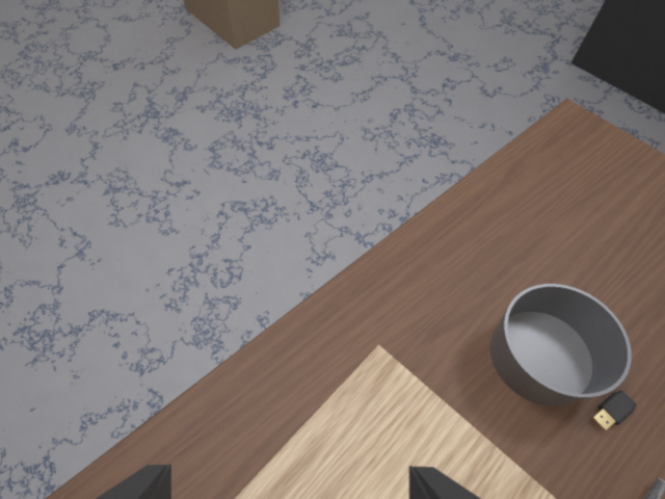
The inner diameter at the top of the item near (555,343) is 8.8 cm.
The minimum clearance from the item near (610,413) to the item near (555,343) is 1.2 cm.
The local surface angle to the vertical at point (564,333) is 90 deg.
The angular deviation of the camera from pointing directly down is 31 deg.
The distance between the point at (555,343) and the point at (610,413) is 6.4 cm.
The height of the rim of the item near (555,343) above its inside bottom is 4.4 cm.
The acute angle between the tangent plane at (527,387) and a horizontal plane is 85 deg.
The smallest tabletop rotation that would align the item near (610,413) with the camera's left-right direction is 36 deg.
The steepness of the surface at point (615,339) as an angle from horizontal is 85 deg.
